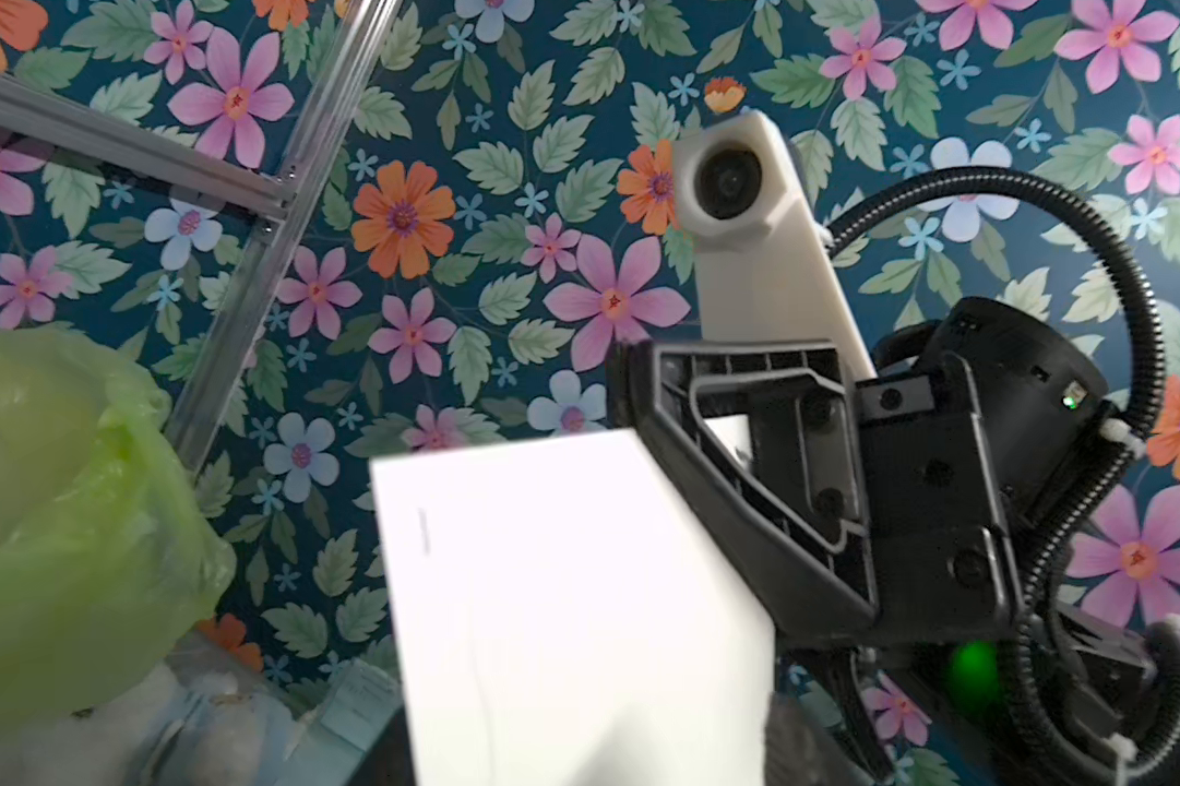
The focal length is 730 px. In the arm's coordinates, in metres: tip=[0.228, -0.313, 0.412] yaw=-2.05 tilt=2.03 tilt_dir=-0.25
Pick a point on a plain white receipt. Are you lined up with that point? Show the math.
Plain white receipt: pixel (575, 680)
Going straight down, the gripper lands at: (592, 783)
Offset right in the image: about -0.007 m
Offset up in the image: about 0.004 m
Image right, in the arm's axes = (cos(yaw), sin(yaw)) = (cos(-2.05), sin(-2.05)) = (-0.461, -0.887)
Image up, in the arm's axes = (-sin(yaw), cos(yaw)) = (0.887, -0.461)
Move = offset right * image right + offset up * image up = -0.007 * (-0.461, -0.887) + 0.004 * (0.887, -0.461) = (0.007, 0.004) m
Goal = tip + move = (0.228, -0.313) + (0.007, 0.004) = (0.235, -0.309) m
Distance to move = sqrt(0.007^2 + 0.004^2) = 0.008 m
Lined up (within 0.02 m)? 0.008 < 0.02, so yes
